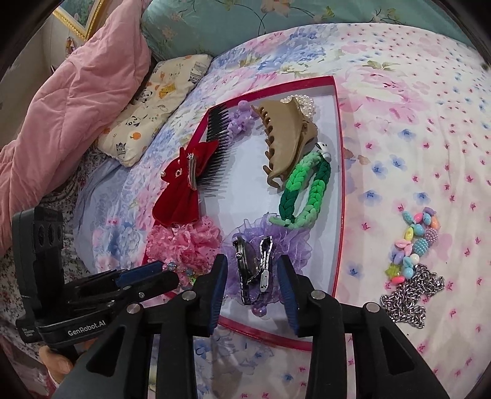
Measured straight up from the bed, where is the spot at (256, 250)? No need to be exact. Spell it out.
Thirty-three millimetres
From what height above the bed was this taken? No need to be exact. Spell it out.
One hundred fifty-four millimetres
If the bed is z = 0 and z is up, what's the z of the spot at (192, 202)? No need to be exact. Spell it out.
Thirty-two millimetres
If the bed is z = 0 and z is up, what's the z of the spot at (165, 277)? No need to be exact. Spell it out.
Forty-nine millimetres
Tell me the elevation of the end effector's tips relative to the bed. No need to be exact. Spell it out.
Thirty-seven millimetres
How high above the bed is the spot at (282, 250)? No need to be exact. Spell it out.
Twenty-seven millimetres
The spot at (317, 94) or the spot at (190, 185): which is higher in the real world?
The spot at (190, 185)
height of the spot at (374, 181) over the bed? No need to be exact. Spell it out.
Zero millimetres
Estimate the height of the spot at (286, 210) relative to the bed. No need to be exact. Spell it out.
Twenty-eight millimetres
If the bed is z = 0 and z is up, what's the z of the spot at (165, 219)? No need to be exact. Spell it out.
Forty-five millimetres
